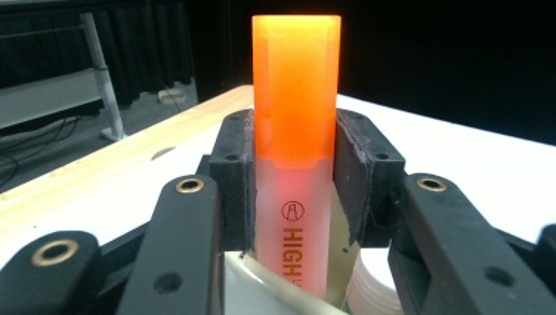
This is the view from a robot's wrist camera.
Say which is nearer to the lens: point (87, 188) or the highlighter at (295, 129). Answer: highlighter at (295, 129)
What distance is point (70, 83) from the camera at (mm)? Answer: 1443
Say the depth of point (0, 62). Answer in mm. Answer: 1266
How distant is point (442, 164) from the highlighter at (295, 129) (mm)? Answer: 305
